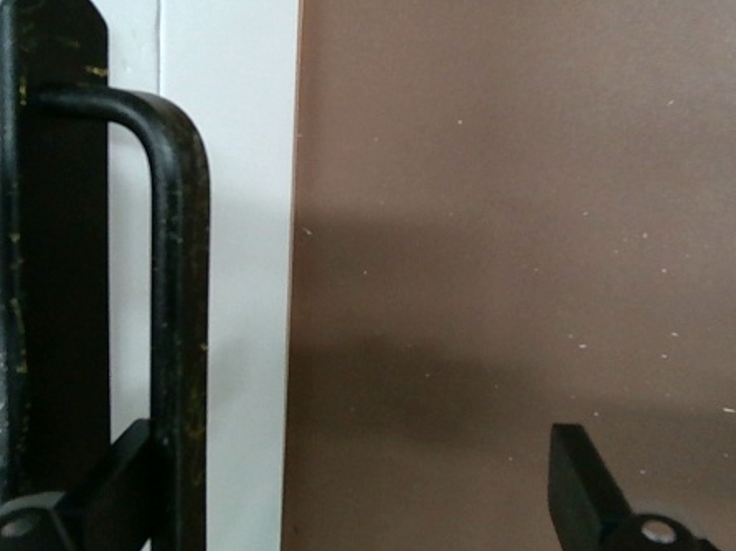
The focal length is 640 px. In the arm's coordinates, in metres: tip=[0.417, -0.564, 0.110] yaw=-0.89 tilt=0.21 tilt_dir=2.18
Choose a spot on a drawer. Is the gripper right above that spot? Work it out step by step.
Drawer: at (225, 145)
Going straight down, the gripper lands at: (436, 340)
Error right in the picture ≈ -0.061 m
Error up in the picture ≈ 0.084 m
Picture right, in the arm's axes = (cos(yaw), sin(yaw)) = (cos(-0.89), sin(-0.89)) = (0.629, -0.777)
Picture up, in the arm's axes = (-sin(yaw), cos(yaw)) = (0.777, 0.629)
Move = error right × picture right + error up × picture up = -0.061 × (0.629, -0.777) + 0.084 × (0.777, 0.629) = (0.027, 0.100) m
Target = tip + move = (0.417, -0.564) + (0.027, 0.100) = (0.444, -0.464) m
Distance to move = √(0.027² + 0.100²) = 0.104 m
Lined up (within 0.02 m)? 0.104 ≥ 0.02, so no
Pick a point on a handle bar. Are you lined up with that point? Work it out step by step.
Handle bar: at (179, 294)
Going straight down, the gripper lands at: (436, 340)
Error right in the picture ≈ -0.023 m
Error up in the picture ≈ 0.051 m
Picture right, in the arm's axes = (cos(yaw), sin(yaw)) = (cos(-0.89), sin(-0.89)) = (0.629, -0.777)
Picture up, in the arm's axes = (-sin(yaw), cos(yaw)) = (0.777, 0.629)
Move = error right × picture right + error up × picture up = -0.023 × (0.629, -0.777) + 0.051 × (0.777, 0.629) = (0.025, 0.050) m
Target = tip + move = (0.417, -0.564) + (0.025, 0.050) = (0.442, -0.514) m
Distance to move = √(0.025² + 0.050²) = 0.056 m
Lined up (within 0.02 m)? 0.056 ≥ 0.02, so no
